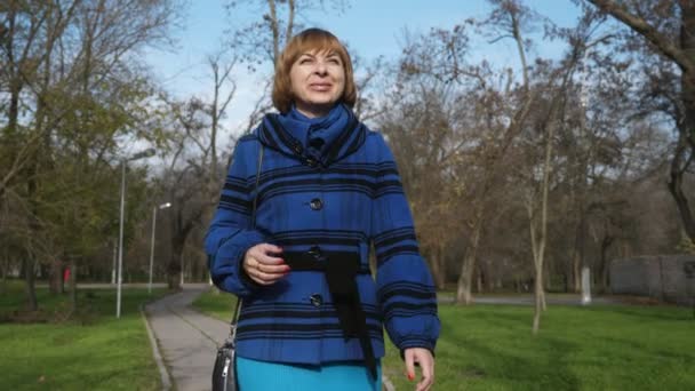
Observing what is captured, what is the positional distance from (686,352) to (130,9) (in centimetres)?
1761

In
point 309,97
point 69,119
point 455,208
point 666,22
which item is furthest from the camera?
point 455,208

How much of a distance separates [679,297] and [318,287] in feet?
118

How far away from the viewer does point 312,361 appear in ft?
6.67

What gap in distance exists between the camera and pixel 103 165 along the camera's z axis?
2277 cm

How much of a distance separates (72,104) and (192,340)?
8.04 metres

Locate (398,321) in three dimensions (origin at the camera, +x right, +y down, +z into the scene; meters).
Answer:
(0.15, 0.36, 2.16)

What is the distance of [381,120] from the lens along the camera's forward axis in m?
37.7

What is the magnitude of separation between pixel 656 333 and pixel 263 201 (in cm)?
1640

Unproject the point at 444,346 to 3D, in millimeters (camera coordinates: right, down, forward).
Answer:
(1780, 2792, 13930)

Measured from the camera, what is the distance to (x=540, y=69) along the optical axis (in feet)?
69.1

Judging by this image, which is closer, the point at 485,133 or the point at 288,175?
the point at 288,175

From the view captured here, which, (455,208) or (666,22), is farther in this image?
(455,208)

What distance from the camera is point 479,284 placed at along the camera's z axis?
6462 centimetres

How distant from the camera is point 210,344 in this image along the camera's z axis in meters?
14.7

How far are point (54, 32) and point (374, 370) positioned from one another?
68.8 feet

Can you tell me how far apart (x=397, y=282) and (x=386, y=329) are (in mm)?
144

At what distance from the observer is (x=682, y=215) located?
35.3m

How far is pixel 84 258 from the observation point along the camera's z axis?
26078 mm

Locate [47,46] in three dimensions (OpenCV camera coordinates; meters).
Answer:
(-8.23, -4.09, 20.72)

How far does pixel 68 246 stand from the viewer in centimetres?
2255

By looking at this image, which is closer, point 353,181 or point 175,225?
point 353,181

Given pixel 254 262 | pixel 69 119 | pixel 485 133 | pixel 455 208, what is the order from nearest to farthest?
pixel 254 262 → pixel 69 119 → pixel 485 133 → pixel 455 208
